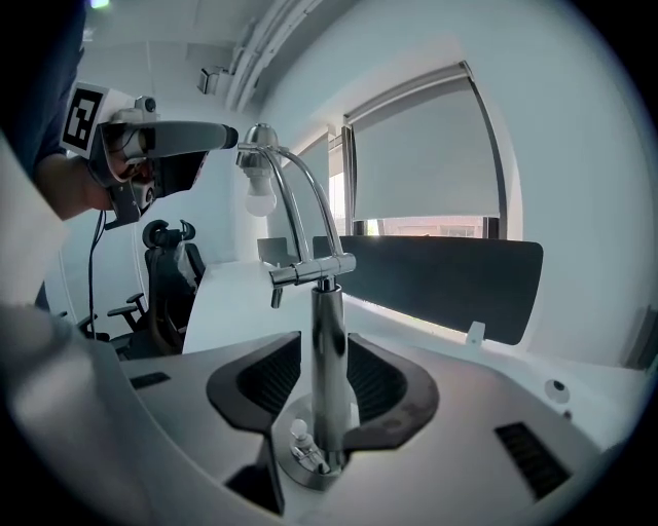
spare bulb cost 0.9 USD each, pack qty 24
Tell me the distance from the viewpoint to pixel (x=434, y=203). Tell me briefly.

Looks like 0.570 m.

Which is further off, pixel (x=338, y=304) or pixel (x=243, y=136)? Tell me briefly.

Pixel (x=243, y=136) is deeper.

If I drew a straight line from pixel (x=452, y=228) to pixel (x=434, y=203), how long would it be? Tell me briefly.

Approximately 0.285 m.

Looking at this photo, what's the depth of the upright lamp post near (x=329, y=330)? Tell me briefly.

About 0.111 m.

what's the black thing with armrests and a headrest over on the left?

It's an office chair.

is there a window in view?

Yes, there's a window on the back wall.

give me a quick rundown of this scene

A wide fisheye view of a white room, with a shiny metal stand on a white surface between the dark gripper jaws. A hand on the left holds another device with a black-and-white marker on it. Behind are a dark divider panel, a window with a blind mostly down, and an office chair.

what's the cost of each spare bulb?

Each spare bulb costs 0.9 USD.

